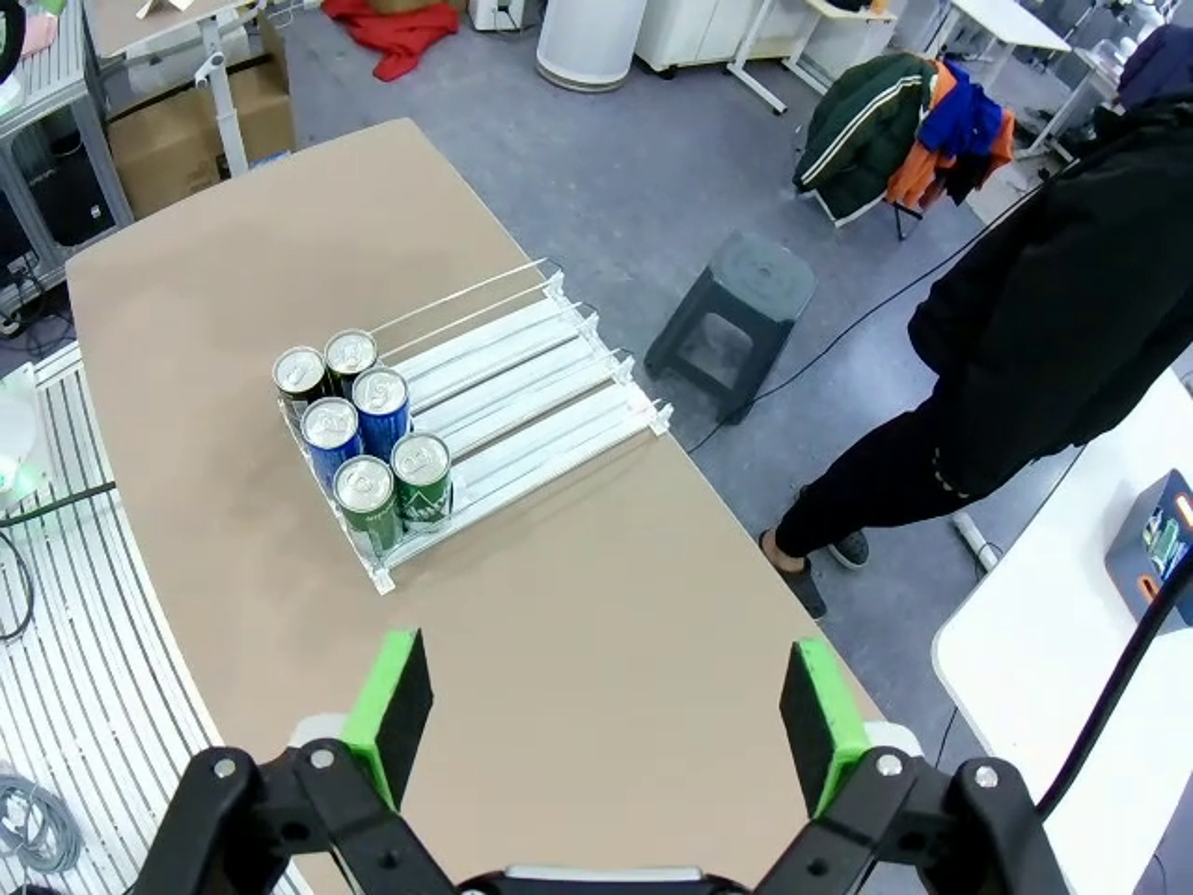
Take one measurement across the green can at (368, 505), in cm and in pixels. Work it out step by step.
True size ≈ 4.5 cm
Edges: (342, 511), (394, 501)
Size in pixels = √((394 − 342)² + (511 − 501)²) = 53 px
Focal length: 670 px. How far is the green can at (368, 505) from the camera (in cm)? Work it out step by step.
Distance from the camera = focal length × true size ÷ size in pixels = 670 × 4.5 ÷ 53 = 56.9 cm
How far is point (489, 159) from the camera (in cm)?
216.5
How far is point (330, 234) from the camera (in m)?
0.83
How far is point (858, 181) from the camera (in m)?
2.13
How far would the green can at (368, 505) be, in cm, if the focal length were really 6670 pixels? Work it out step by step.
Distance from the camera = focal length × true size ÷ size in pixels = 6670 × 4.5 ÷ 53 = 566.3 cm
